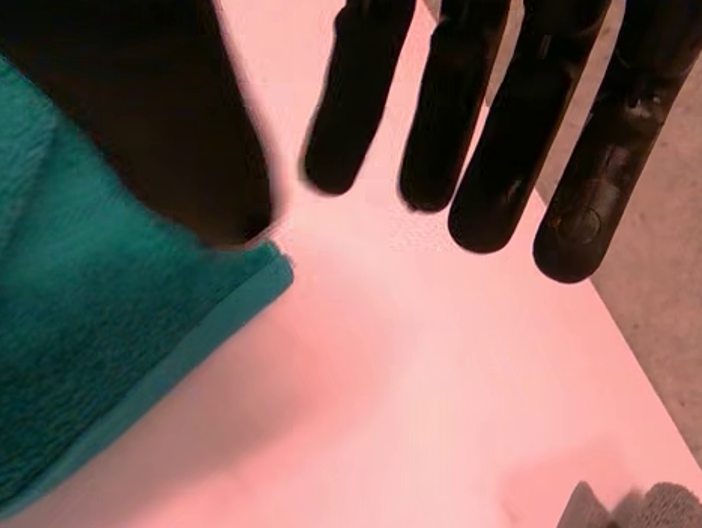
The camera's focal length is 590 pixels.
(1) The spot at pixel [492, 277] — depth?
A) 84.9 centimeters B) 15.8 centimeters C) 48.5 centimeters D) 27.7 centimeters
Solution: C)
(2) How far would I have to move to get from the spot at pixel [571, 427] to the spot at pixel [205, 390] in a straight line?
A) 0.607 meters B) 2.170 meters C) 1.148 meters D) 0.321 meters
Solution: D)
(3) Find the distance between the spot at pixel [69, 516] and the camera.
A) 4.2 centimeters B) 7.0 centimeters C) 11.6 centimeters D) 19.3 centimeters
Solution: D)
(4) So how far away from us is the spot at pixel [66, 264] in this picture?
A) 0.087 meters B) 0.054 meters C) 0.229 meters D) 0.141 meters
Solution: C)
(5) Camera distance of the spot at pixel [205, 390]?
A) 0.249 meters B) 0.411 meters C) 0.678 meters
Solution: A)
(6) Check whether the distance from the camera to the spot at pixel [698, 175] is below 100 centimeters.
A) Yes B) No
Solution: A)
